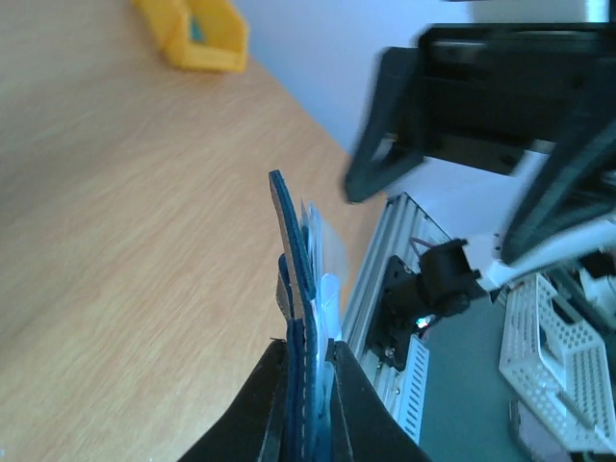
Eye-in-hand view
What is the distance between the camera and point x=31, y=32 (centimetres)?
42.1 cm

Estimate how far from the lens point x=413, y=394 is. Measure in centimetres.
51.4 cm

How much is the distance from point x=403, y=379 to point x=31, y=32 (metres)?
0.625 m

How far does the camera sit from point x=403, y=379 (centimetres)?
51.5 cm

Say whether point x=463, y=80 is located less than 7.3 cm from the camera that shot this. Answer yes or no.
no

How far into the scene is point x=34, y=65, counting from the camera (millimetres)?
402 mm

